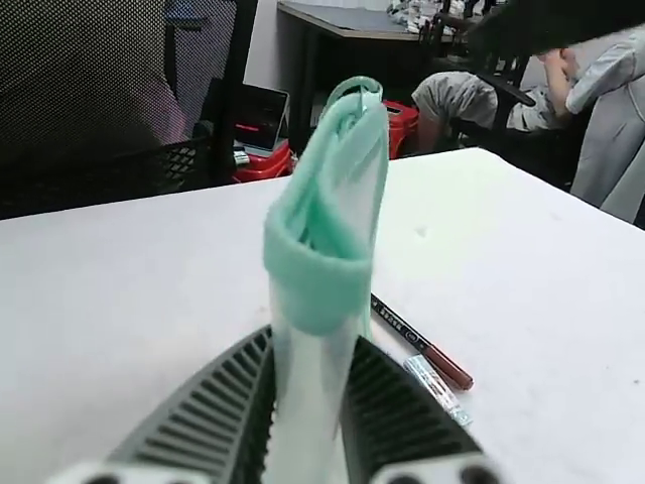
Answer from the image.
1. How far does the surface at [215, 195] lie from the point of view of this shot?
around 52 cm
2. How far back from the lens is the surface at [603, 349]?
around 37 cm
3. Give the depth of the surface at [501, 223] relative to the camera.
around 55 cm
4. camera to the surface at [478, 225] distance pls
around 54 cm
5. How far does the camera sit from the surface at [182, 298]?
around 37 cm
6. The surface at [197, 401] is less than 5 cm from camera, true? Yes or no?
no
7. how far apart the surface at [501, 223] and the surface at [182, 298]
around 38 cm
